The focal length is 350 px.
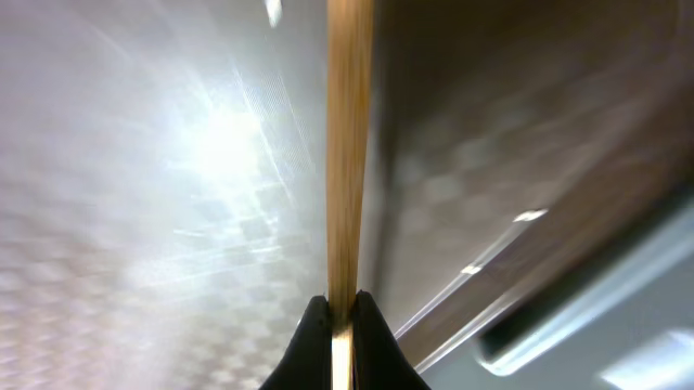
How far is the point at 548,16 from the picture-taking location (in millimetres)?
101

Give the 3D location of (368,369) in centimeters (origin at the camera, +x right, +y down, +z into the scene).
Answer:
(0.4, 3.1, 6.2)

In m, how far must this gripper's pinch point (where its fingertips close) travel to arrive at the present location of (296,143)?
0.063

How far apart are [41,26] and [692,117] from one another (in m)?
0.208

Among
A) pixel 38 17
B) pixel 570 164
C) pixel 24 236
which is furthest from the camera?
pixel 24 236

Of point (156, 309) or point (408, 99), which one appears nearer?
point (408, 99)

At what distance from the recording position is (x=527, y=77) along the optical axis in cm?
11.1

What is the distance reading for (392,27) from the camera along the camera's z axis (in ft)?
0.335

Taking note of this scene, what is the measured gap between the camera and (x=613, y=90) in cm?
11.2

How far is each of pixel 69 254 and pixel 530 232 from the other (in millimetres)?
199

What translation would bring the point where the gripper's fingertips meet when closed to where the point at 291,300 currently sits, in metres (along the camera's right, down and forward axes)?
(-0.025, 0.017, 0.076)

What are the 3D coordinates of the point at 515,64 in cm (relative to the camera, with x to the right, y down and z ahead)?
(5.3, -4.0, 10.9)

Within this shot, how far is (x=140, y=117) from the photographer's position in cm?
12.0

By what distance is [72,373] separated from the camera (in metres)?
0.209

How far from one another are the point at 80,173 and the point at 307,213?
0.087m

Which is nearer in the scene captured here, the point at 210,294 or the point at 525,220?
the point at 525,220

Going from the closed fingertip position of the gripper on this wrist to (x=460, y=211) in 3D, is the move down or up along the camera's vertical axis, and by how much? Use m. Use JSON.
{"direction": "up", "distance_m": 0.027}

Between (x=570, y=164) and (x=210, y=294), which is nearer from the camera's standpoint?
(x=570, y=164)

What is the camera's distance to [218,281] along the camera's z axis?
0.539ft

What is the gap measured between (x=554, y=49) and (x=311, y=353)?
109 mm

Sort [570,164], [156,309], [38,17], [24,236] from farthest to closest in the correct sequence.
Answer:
[156,309] → [24,236] → [570,164] → [38,17]

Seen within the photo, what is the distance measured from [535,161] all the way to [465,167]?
0.081 ft

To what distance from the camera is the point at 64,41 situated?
4.20 inches

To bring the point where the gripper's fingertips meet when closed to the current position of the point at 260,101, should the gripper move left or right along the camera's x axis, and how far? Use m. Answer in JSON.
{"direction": "left", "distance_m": 0.027}

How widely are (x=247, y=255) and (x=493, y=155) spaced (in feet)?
0.355

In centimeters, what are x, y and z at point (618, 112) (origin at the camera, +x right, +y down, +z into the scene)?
(9.1, -2.7, 11.6)

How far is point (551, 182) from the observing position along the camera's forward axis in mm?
131
